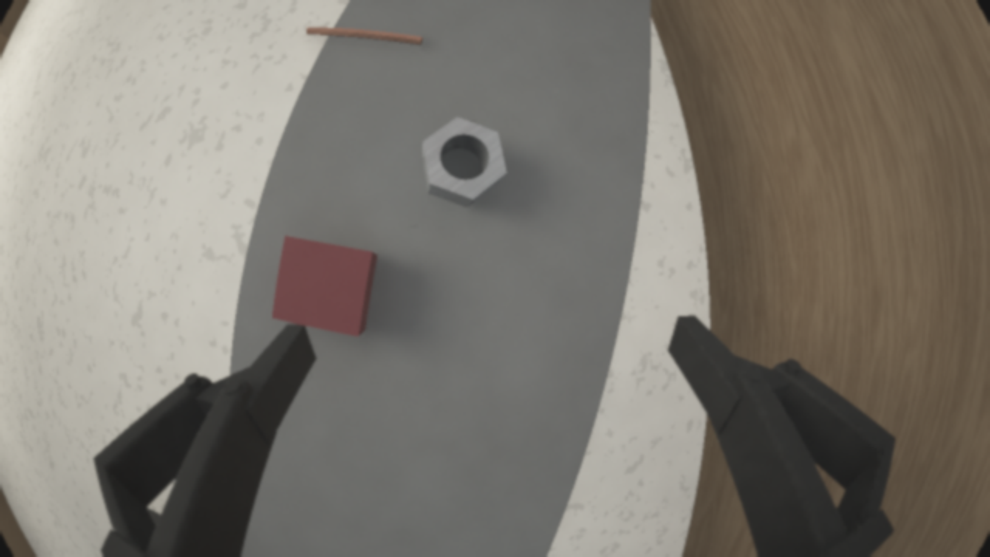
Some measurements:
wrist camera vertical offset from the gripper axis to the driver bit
Up: 11.4 cm
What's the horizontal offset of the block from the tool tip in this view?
Left: 7.7 cm
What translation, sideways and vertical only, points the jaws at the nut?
Left: 0.9 cm / up: 4.1 cm
